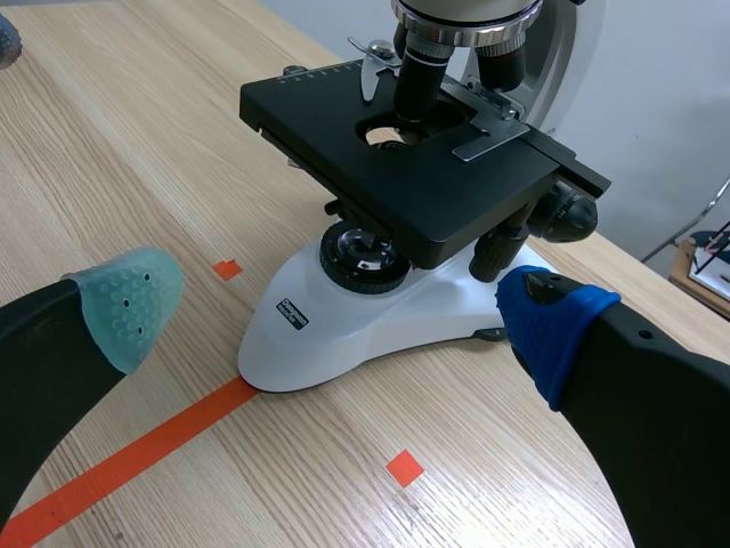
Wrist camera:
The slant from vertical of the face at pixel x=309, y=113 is 88°.
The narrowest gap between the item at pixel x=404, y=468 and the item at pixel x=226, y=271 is 19.8 centimeters.
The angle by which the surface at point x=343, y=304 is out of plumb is 57°.
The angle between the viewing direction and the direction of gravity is 43°.
